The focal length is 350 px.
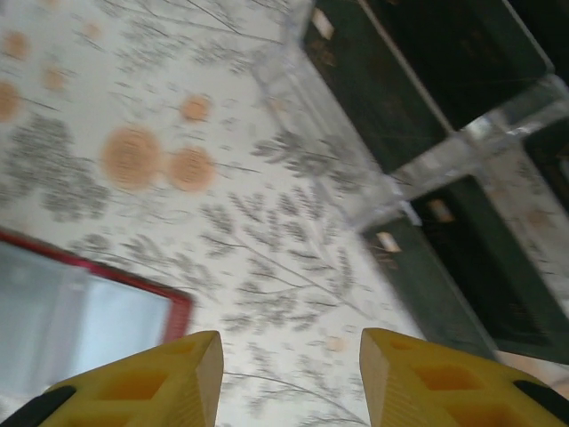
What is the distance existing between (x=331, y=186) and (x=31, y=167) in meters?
0.20

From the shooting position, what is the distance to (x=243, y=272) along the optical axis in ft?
0.71

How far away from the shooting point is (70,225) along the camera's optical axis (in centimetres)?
23.1

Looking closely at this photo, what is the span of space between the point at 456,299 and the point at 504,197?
7.1 centimetres

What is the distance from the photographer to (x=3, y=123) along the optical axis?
237 mm

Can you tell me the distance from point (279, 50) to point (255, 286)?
0.14 m

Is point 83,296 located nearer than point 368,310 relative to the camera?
No

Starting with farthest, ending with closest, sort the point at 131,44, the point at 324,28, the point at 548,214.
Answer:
the point at 131,44, the point at 548,214, the point at 324,28

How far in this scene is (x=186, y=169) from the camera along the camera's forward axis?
0.720 feet

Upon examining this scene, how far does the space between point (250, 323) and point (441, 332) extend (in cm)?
11.0

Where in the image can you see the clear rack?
(444, 161)

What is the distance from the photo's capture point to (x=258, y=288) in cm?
21.4

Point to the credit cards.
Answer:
[383,97]

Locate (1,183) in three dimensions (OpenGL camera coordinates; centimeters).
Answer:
(-19.8, 2.0, -23.8)

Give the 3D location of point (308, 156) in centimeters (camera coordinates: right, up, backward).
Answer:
(1.3, 3.4, -20.9)

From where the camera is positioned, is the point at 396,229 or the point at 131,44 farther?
the point at 131,44

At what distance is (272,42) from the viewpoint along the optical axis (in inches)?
8.31

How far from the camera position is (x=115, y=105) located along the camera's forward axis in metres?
0.23

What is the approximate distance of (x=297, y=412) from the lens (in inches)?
8.33
